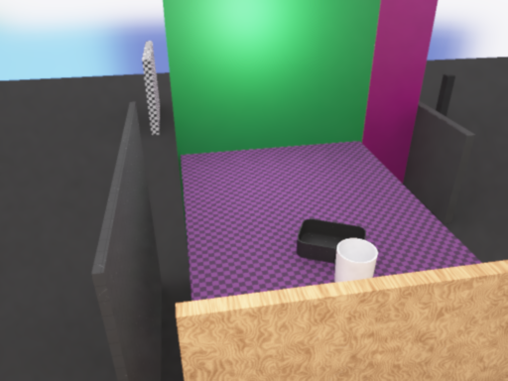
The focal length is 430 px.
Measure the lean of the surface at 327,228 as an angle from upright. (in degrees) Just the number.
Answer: 0
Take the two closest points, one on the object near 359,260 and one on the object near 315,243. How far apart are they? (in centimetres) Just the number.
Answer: 1.0
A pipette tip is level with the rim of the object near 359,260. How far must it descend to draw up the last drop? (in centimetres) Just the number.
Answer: 8.6
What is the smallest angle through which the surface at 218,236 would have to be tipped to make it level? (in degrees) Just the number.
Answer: 0
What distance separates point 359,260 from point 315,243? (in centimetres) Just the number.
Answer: 14.7
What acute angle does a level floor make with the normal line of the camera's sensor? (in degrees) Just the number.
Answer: 30
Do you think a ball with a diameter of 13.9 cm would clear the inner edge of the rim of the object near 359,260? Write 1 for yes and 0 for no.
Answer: 0
